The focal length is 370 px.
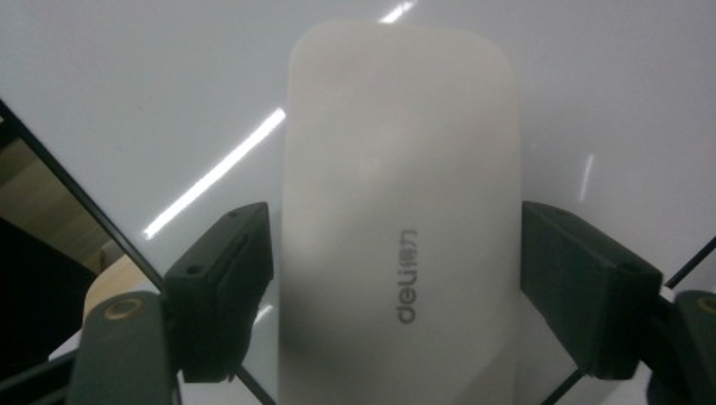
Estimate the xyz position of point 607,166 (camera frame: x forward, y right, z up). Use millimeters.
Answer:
(123, 84, 12)

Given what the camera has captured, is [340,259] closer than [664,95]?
Yes

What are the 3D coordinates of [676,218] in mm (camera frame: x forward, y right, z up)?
(128, 112, -6)

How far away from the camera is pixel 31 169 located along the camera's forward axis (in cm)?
112.8

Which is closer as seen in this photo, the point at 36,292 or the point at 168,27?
the point at 168,27

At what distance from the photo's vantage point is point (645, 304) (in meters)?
0.065

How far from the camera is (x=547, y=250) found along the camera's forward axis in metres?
0.083

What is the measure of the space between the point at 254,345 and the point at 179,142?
0.065 meters

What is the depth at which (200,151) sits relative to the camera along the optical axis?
10.9 centimetres

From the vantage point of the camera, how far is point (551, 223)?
0.083 metres

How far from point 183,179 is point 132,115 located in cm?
2.4

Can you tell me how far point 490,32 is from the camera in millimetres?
116

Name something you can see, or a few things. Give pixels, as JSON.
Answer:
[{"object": "white eraser", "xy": [397, 210]}]

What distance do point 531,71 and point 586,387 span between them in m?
0.121

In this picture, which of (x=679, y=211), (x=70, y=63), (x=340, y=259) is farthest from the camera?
(x=679, y=211)

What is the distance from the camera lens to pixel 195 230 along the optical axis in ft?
0.355

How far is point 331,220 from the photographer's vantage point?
87mm

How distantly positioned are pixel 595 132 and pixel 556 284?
0.069 m
